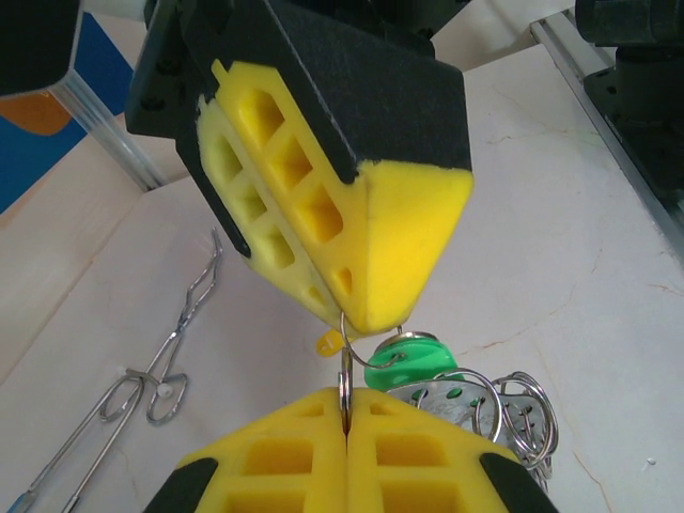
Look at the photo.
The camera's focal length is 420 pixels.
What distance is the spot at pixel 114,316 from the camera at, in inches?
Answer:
Approximately 20.1 in
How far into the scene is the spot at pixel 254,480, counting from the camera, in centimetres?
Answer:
Approximately 6.0 cm
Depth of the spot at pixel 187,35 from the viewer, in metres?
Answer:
Approximately 0.090 m
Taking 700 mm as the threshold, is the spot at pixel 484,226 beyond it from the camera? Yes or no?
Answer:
No
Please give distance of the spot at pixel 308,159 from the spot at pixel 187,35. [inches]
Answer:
Approximately 1.5 in
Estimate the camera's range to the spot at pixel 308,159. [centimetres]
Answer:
Approximately 8.6 cm
